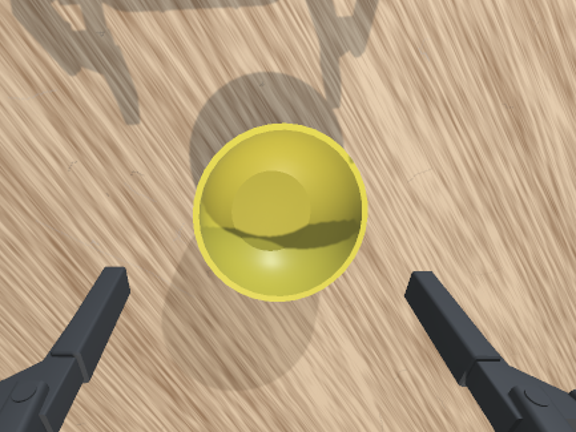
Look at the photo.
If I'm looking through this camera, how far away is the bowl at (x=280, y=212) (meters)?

0.192

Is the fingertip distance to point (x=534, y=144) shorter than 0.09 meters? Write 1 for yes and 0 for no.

0

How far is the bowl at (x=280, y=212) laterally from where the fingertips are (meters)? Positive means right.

+0.011

